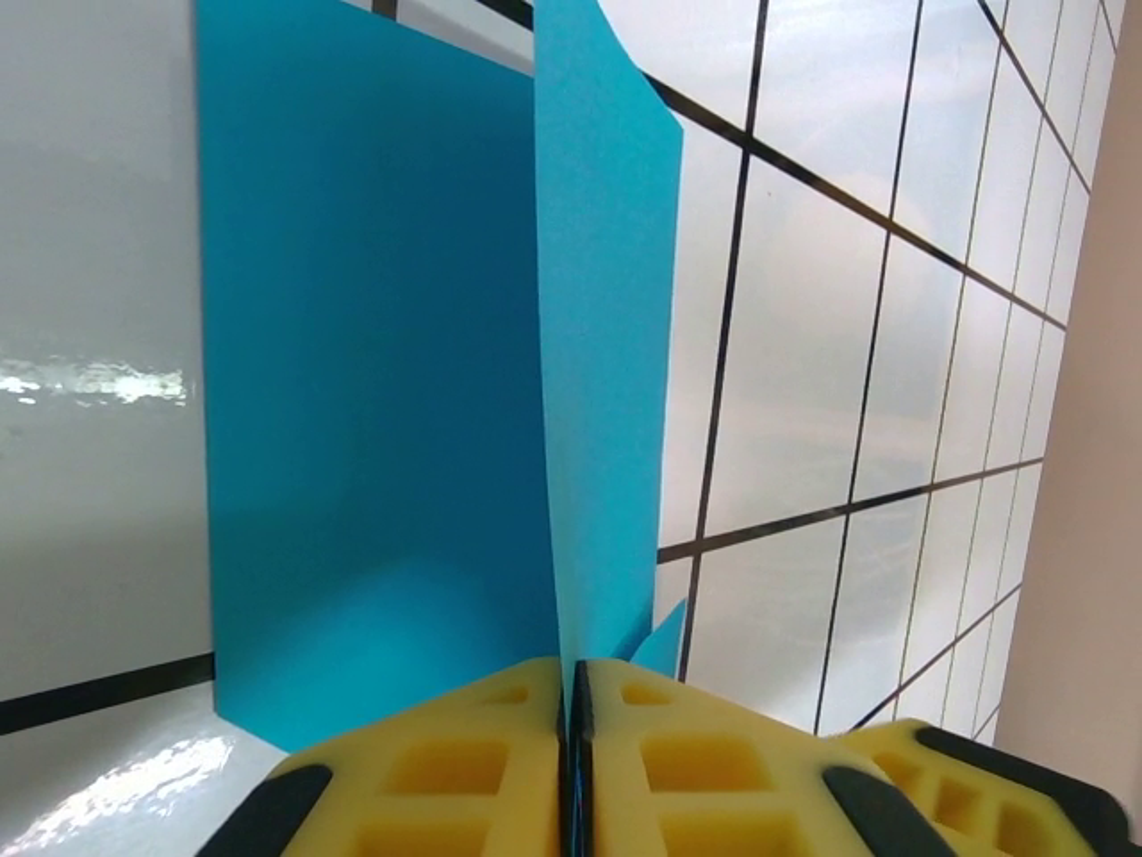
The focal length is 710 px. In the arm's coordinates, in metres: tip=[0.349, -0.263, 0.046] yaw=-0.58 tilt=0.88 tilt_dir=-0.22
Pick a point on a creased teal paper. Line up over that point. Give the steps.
Creased teal paper: pixel (382, 543)
Where the gripper would land: (418, 613)
Offset right in the picture ≈ -0.007 m
Offset up in the picture ≈ 0.014 m
Picture right, in the arm's axes = (cos(yaw), sin(yaw)) = (cos(-0.58), sin(-0.58)) = (0.836, -0.548)
Picture up, in the arm's axes = (-sin(yaw), cos(yaw)) = (0.548, 0.836)
Move = offset right · picture right + offset up · picture up = -0.007 · (0.836, -0.548) + 0.014 · (0.548, 0.836) = (0.002, 0.016) m
Goal = tip + move = (0.349, -0.263) + (0.002, 0.016) = (0.351, -0.247) m
Length of the move = √(0.002² + 0.016²) = 0.016 m
Already lined up (within 0.02 m)? 0.016 < 0.02, so yes
